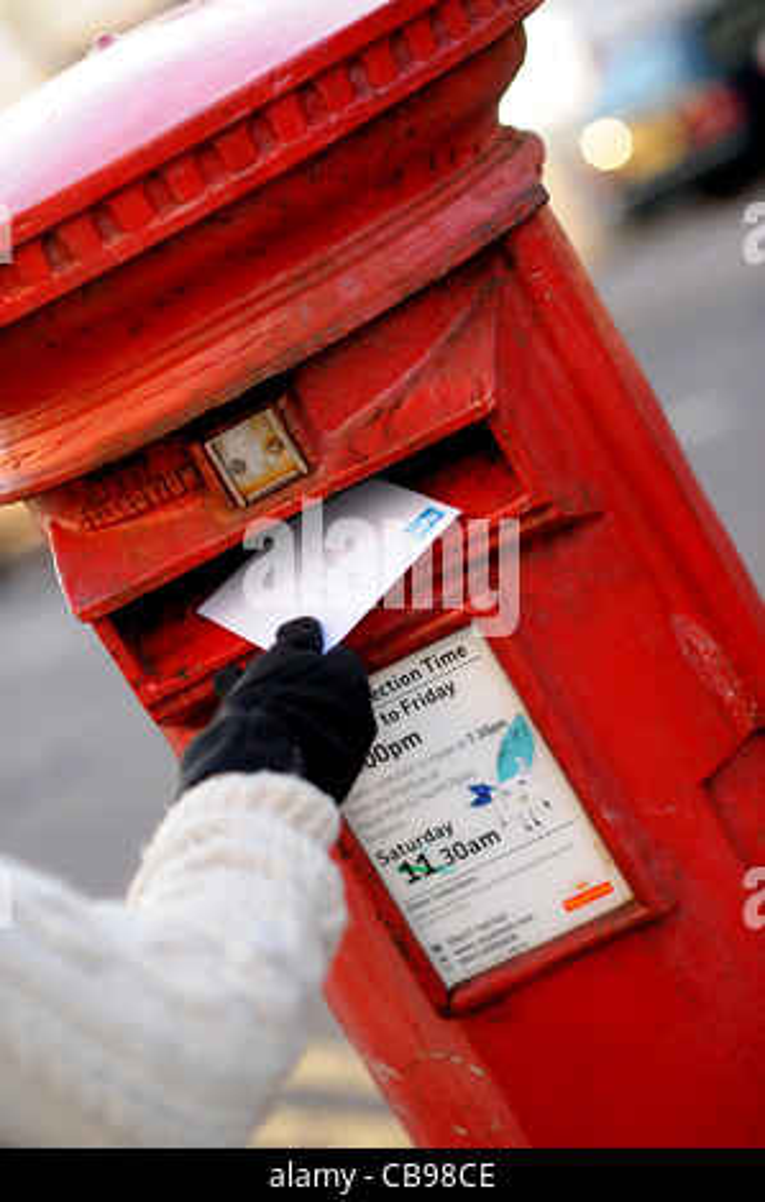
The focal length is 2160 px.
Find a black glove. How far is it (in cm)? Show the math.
Pixel: (290, 714)
Edge pixels: (182, 763), (367, 681)
Size in pixels = sqrt((367 - 182)**2 + (763 - 681)**2) = 202 px
Real size ~ 10.6 cm
Distance from the camera = focal length * real size / size in pixels = 2160 * 10.6 / 202 = 113.3 cm
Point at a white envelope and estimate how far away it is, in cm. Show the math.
Pixel: (328, 561)
Edge pixels: (216, 622), (441, 502)
Size in pixels = sqrt((441 - 216)**2 + (622 - 502)**2) = 255 px
Real size ~ 14.3 cm
Distance from the camera = focal length * real size / size in pixels = 2160 * 14.3 / 255 = 121.1 cm
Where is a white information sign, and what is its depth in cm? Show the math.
Pixel: (474, 814)
Edge pixels: (413, 655), (525, 950)
Size in pixels = sqrt((525 - 413)**2 + (950 - 655)**2) = 316 px
Real size ~ 18.1 cm
Distance from the camera = focal length * real size / size in pixels = 2160 * 18.1 / 316 = 123.7 cm
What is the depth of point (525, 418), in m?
1.190
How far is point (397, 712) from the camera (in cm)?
121.7
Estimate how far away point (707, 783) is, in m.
1.269
